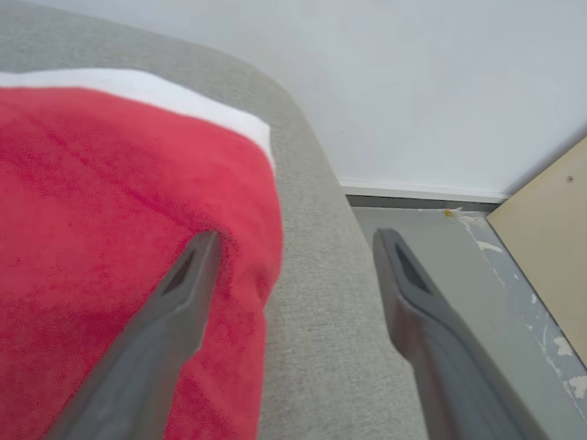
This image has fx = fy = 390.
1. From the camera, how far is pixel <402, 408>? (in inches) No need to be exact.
6
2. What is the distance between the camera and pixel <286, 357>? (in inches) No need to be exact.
6
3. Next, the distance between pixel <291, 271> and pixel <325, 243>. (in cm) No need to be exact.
3
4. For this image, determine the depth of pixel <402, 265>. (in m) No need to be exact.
0.09
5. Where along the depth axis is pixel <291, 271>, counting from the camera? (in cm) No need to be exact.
18
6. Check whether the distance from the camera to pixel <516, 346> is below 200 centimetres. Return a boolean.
true
